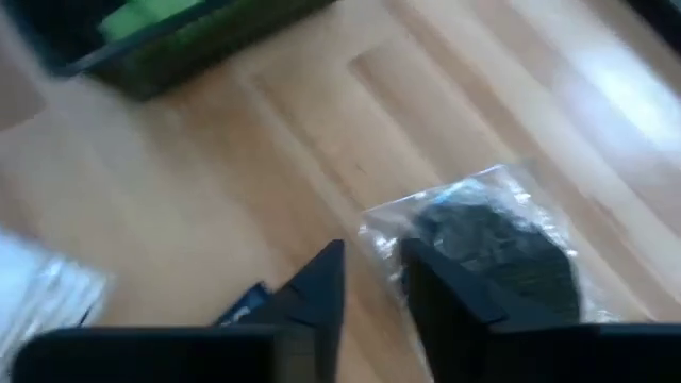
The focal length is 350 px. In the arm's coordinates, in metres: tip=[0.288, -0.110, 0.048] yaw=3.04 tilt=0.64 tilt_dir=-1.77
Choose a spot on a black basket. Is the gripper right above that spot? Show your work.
Black basket: pixel (143, 63)
Where the gripper would land: (359, 263)
Error right in the picture: about -0.096 m
Error up in the picture: about 0.079 m
Picture right, in the arm's axes = (cos(yaw), sin(yaw)) = (cos(3.04), sin(3.04)) = (-0.995, 0.101)
Picture up, in the arm's axes = (-sin(yaw), cos(yaw)) = (-0.101, -0.995)
Move = error right * picture right + error up * picture up = -0.096 * (-0.995, 0.101) + 0.079 * (-0.101, -0.995) = (0.088, -0.088) m
Target = tip + move = (0.288, -0.110) + (0.088, -0.088) = (0.376, -0.198) m
Length of the move = sqrt(0.088^2 + (-0.088)^2) = 0.124 m
Lined up (within 0.02 m)? 0.124 >= 0.02, so no
